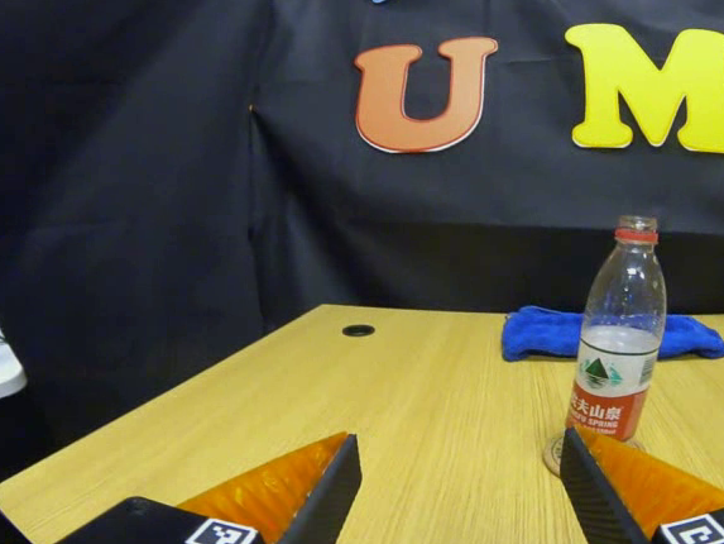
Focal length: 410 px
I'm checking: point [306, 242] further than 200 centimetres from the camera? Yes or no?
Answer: No.
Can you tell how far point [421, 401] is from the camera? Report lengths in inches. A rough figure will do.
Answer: 15 inches.
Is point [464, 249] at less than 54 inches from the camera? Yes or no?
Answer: Yes.
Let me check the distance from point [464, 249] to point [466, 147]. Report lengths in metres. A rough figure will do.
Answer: 0.21 metres.
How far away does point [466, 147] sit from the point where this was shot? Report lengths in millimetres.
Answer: 665 millimetres.
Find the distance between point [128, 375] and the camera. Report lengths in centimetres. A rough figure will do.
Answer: 63 centimetres.
